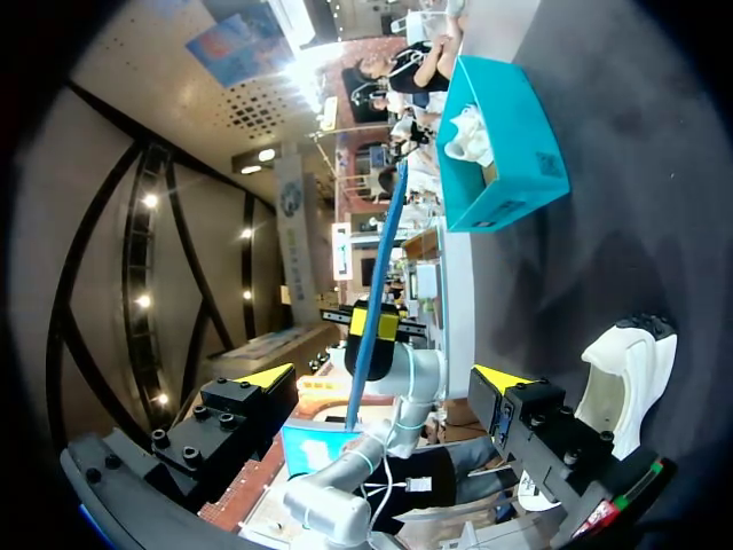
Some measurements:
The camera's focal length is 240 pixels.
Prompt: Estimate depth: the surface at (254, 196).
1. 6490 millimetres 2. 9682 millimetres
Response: 1.

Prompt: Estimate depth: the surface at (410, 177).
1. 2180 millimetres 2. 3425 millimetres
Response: 1.

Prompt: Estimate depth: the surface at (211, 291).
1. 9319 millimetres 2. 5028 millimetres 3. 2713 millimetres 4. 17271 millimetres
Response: 2.

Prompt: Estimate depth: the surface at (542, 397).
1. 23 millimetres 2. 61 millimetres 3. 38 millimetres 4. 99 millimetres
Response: 2.

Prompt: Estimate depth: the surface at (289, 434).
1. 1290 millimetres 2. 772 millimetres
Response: 1.

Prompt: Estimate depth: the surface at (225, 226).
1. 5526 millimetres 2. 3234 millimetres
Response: 1.

